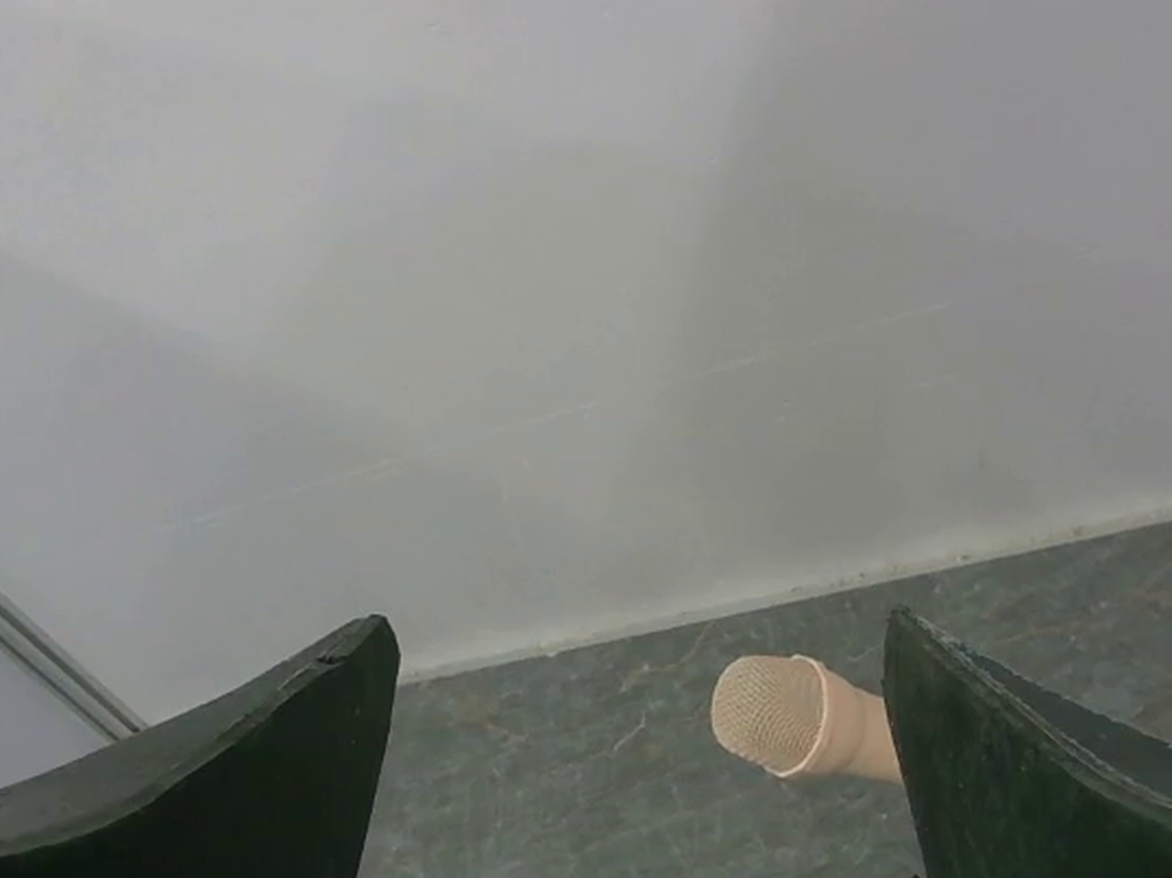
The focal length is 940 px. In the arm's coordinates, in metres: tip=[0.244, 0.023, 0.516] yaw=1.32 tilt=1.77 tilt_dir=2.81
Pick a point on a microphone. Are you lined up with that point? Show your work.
Microphone: pixel (800, 724)
Going straight down, the gripper lands: below the image
Error right in the image ≈ -0.007 m
Error up in the image ≈ 0.132 m
Image right, in the arm's axes = (cos(yaw), sin(yaw)) = (cos(1.32), sin(1.32)) = (0.248, 0.969)
Image up, in the arm's axes = (-sin(yaw), cos(yaw)) = (-0.969, 0.248)
Move = error right × image right + error up × image up = -0.007 × (0.248, 0.969) + 0.132 × (-0.969, 0.248) = (-0.130, 0.026) m
Target = tip + move = (0.244, 0.023) + (-0.130, 0.026) = (0.114, 0.049) m
Length of the move = √((-0.130)² + 0.026²) = 0.133 m
Lined up (within 0.02 m)? 0.133 ≥ 0.02, so no
